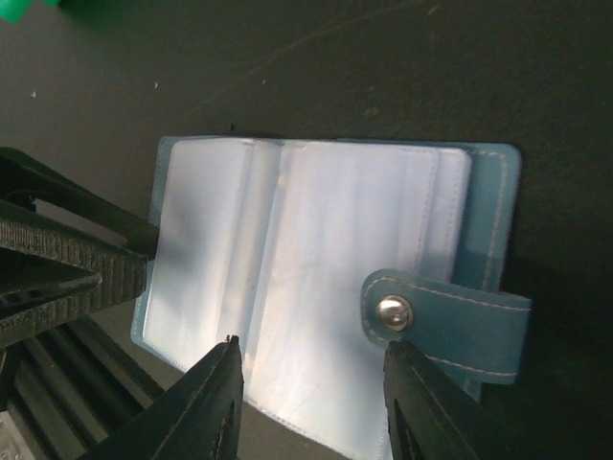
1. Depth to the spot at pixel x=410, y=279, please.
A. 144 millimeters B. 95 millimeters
B.
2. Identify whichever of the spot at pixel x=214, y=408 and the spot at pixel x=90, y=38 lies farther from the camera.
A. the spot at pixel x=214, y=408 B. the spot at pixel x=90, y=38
B.
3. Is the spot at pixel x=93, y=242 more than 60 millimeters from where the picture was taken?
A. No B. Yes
B.
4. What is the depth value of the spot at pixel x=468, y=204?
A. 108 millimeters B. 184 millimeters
A.
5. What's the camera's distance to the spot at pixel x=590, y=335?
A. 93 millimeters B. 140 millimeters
A.
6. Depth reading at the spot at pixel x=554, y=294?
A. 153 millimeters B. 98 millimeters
B.
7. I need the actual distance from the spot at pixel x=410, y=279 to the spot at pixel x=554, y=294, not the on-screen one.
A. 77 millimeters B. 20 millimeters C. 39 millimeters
C.
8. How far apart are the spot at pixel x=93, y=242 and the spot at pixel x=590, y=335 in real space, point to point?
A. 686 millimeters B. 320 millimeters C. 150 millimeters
C.
